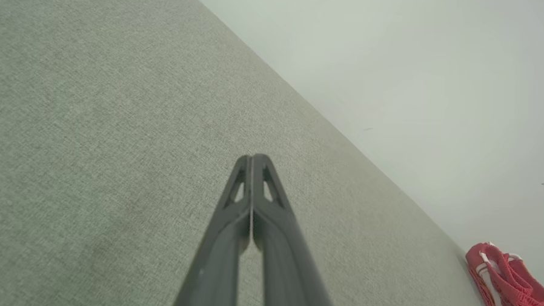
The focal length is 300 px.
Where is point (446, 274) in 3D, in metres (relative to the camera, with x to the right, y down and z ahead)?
(0.253, 0.176, 0.441)

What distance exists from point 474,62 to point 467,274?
1.299 ft

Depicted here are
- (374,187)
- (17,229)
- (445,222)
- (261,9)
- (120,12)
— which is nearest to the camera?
(17,229)

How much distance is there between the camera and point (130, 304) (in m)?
0.144

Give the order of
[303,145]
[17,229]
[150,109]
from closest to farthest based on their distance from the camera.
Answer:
1. [17,229]
2. [150,109]
3. [303,145]

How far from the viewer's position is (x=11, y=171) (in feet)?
0.448

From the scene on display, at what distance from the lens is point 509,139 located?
2.189ft

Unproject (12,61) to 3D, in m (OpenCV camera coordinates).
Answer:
(-0.161, -0.057, 0.165)

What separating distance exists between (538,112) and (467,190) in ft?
0.731

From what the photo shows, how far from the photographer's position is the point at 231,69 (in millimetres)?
343

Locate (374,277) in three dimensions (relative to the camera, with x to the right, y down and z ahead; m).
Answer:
(0.101, 0.123, 0.297)

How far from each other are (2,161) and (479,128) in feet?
2.589

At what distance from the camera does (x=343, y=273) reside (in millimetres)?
267

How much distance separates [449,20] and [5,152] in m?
0.675

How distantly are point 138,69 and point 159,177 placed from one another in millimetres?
101

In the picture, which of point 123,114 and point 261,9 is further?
point 261,9

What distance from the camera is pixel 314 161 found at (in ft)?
1.134

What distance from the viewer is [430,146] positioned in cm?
69.8

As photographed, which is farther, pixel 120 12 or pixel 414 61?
pixel 414 61

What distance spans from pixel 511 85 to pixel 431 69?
0.161 meters

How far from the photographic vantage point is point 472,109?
644 millimetres

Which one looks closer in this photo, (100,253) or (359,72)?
(100,253)

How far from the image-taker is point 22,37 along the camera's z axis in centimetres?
17.9
